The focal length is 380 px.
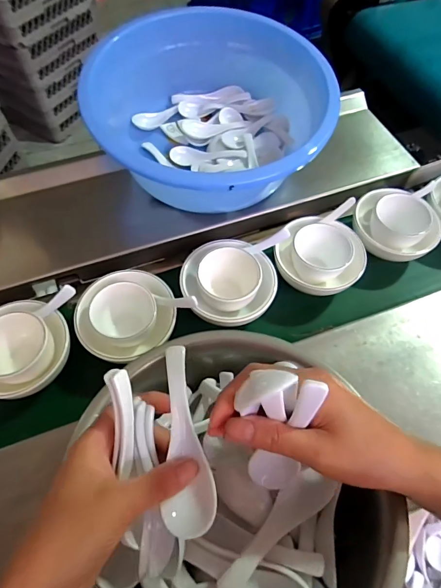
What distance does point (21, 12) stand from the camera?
1474mm

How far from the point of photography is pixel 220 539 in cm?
28.3

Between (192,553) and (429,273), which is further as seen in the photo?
(429,273)

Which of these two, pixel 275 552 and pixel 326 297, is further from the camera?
pixel 326 297

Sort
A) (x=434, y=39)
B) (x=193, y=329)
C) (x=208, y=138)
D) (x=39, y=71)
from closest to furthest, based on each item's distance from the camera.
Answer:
(x=193, y=329) < (x=208, y=138) < (x=434, y=39) < (x=39, y=71)

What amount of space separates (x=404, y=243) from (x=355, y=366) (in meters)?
0.219

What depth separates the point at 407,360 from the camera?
431mm

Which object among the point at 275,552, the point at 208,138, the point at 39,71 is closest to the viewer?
the point at 275,552

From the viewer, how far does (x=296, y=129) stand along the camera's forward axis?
1.898 feet

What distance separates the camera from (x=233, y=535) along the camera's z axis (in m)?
0.284

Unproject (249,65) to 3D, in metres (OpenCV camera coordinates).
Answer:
(0.045, -0.350, 0.583)

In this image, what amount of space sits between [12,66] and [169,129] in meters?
1.440

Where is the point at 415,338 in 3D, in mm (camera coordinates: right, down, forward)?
(230, 52, 450)

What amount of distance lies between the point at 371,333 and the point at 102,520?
0.348 meters

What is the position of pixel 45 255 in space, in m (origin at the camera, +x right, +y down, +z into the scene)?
(-0.255, -0.056, 0.556)

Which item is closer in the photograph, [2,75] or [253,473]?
[253,473]

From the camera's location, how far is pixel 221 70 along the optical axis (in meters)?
0.597

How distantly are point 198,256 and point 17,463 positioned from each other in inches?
12.10

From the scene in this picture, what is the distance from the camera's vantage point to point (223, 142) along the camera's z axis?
1.865 feet

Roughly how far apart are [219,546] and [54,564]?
124 millimetres

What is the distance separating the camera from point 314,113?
51.9 centimetres

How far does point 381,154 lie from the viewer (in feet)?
2.002
